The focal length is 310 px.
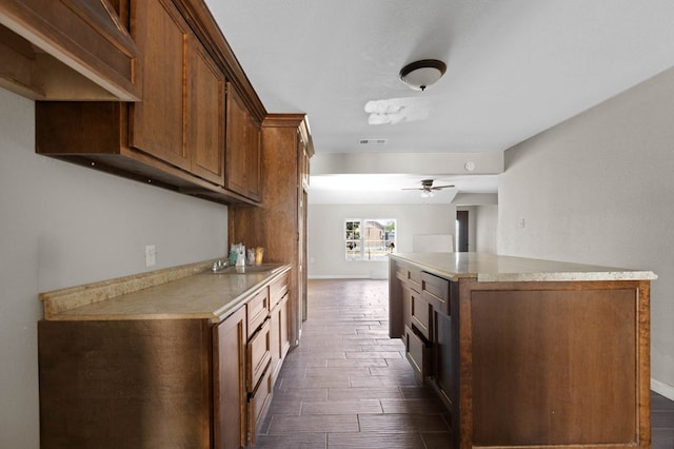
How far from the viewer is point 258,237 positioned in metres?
3.11

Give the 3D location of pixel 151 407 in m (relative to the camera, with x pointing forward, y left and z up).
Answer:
(1.14, 0.69, -0.68)

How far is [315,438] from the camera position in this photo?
181 cm

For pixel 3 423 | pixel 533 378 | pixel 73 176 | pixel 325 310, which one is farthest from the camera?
pixel 325 310

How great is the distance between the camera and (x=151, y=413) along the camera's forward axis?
3.73 feet

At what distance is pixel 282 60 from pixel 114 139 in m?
1.46

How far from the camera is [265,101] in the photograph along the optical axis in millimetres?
2879

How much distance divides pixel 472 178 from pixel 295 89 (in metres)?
4.42

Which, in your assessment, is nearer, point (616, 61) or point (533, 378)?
point (533, 378)

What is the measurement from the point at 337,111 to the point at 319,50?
1.06 metres

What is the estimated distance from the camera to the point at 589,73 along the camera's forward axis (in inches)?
93.7

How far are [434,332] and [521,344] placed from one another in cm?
59

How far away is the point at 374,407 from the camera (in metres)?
2.12

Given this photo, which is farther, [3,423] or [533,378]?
[533,378]

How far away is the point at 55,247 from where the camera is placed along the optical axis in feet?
3.90

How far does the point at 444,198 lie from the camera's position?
25.8 feet

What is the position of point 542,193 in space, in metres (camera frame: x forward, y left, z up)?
(3.89, -2.62, 0.40)

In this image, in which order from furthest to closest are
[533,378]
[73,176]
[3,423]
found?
[533,378] → [73,176] → [3,423]

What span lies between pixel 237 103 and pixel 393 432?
2.49 m

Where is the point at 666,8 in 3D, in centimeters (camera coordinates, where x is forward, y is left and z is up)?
(168, -181, 118)

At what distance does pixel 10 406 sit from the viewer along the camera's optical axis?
1.03 meters

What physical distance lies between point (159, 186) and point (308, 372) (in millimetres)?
1887

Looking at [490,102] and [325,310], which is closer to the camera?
[490,102]
